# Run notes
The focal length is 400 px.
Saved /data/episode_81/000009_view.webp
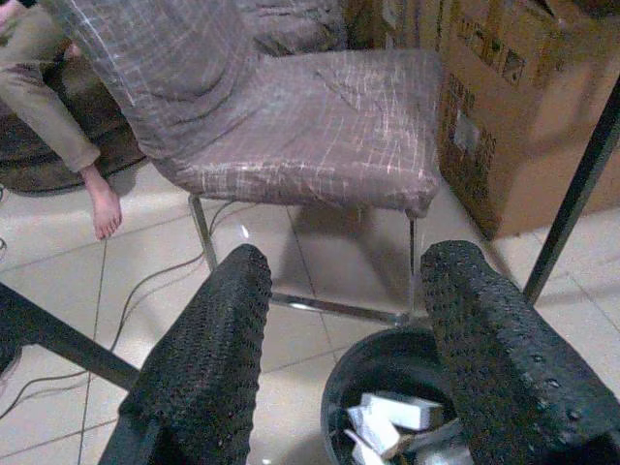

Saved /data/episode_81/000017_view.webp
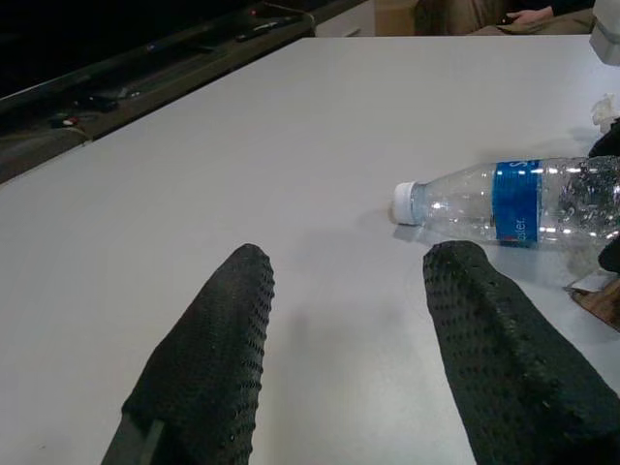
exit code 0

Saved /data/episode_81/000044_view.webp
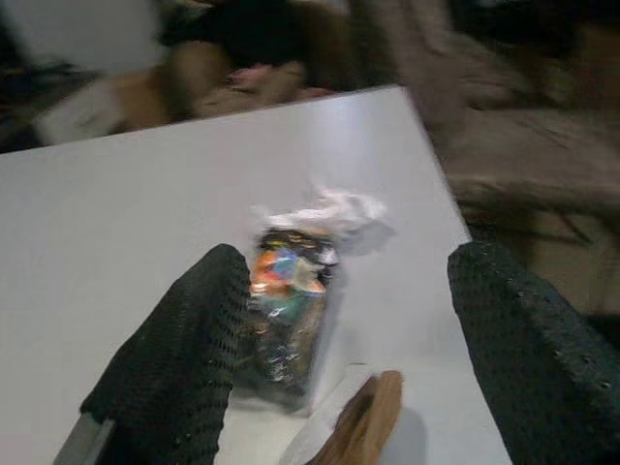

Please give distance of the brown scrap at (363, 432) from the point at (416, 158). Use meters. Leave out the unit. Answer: 0.288
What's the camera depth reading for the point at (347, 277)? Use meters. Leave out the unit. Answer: 0.291
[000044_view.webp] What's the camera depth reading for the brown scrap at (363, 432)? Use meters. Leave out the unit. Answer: 0.174
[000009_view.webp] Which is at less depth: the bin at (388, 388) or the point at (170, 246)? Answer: bin at (388, 388)
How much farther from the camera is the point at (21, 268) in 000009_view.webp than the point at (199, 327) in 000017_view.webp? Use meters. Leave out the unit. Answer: 1.042
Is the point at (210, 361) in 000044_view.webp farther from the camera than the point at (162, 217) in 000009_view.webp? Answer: nope
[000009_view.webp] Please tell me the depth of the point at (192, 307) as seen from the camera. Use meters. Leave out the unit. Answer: 0.074
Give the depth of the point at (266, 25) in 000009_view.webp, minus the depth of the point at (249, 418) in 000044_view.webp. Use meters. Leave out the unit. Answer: 0.717
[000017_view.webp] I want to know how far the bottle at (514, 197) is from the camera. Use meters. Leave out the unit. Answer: 0.238
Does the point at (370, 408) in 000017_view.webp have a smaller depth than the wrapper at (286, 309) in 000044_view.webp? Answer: yep
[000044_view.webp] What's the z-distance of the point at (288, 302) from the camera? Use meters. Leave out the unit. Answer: 0.242
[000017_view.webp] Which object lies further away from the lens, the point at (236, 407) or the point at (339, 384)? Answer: point at (339, 384)
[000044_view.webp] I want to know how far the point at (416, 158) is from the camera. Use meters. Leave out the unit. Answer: 0.397
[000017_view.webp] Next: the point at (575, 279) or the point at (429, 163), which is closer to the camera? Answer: point at (575, 279)
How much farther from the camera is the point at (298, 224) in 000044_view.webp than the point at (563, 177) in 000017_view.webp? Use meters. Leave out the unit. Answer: 0.067
